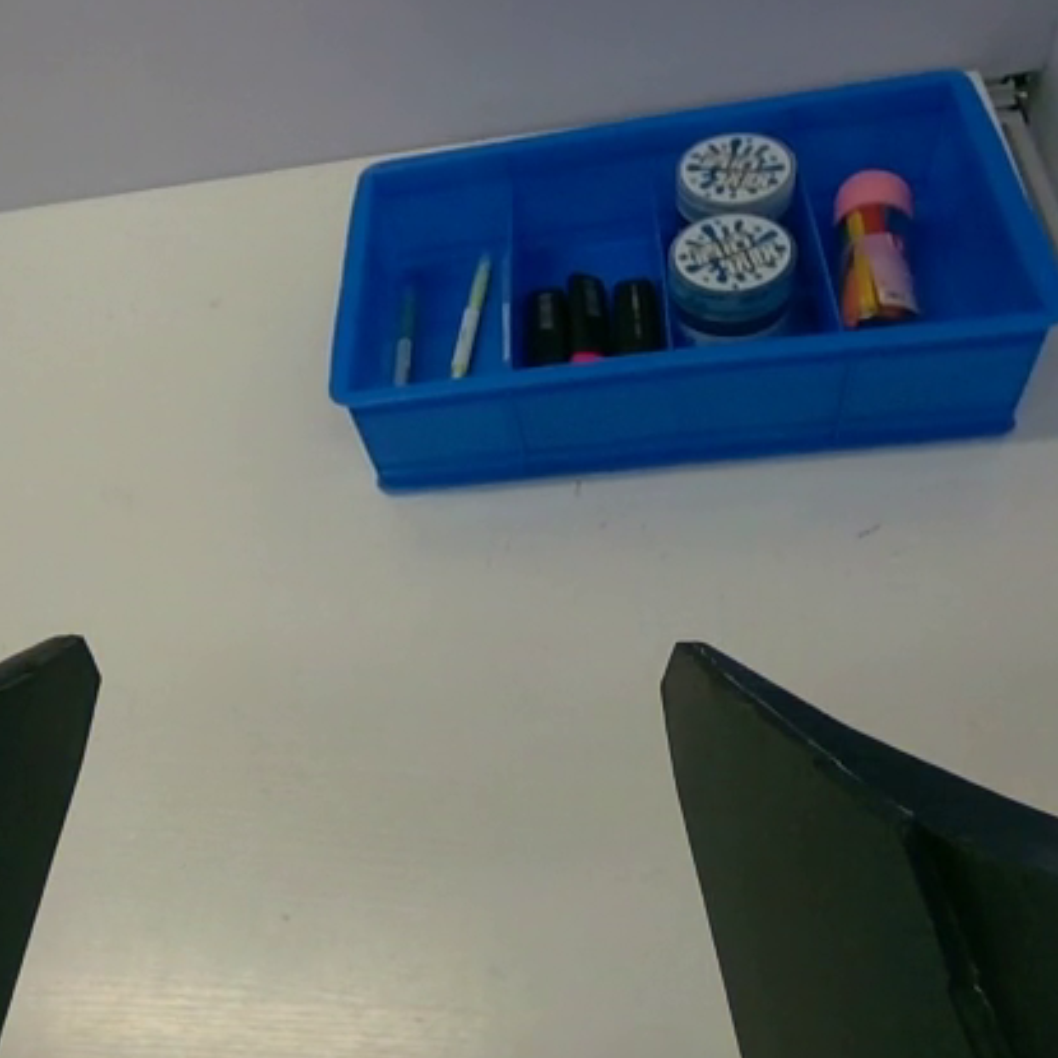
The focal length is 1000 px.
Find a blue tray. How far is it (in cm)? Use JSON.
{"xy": [562, 202], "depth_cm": 62.0}
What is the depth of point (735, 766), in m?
0.117
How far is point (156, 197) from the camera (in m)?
0.793
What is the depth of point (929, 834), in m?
0.079
